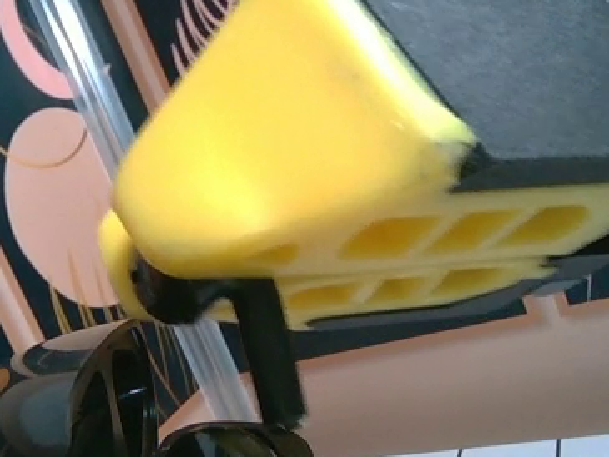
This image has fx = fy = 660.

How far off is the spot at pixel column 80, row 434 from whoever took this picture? approximately 6.7 cm
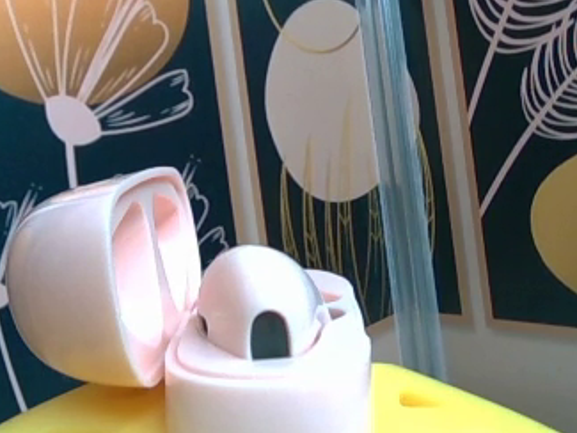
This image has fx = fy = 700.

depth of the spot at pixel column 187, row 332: approximately 7.6 cm
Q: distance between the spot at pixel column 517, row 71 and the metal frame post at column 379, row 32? approximately 18.4 cm
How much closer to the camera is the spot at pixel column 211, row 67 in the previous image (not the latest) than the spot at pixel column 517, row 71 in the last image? 72.2 cm
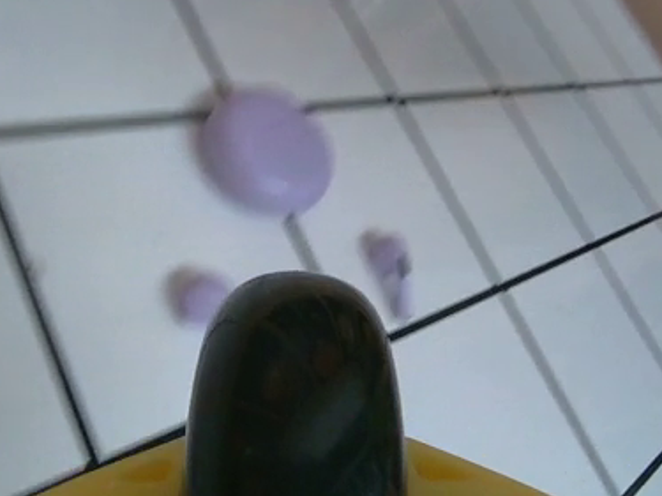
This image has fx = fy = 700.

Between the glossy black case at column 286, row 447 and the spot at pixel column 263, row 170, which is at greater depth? the spot at pixel column 263, row 170
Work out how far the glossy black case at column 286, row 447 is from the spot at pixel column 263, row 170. approximately 17.8 cm
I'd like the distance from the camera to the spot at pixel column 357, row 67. approximately 32.8 cm
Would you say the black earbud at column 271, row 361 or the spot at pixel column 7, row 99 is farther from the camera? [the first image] the spot at pixel column 7, row 99
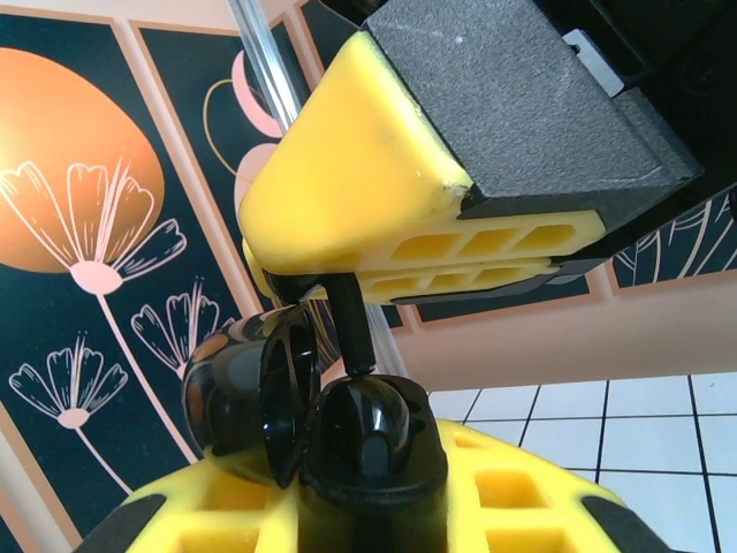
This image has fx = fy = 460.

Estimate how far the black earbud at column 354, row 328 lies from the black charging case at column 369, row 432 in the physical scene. approximately 2.2 cm
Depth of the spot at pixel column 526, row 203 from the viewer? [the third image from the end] approximately 82.9 cm
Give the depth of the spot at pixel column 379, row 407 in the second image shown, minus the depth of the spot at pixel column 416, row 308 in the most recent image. -80.4 cm
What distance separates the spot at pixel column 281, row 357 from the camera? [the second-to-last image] approximately 6.4 cm
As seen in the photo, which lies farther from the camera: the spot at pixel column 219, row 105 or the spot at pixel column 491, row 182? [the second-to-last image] the spot at pixel column 491, row 182
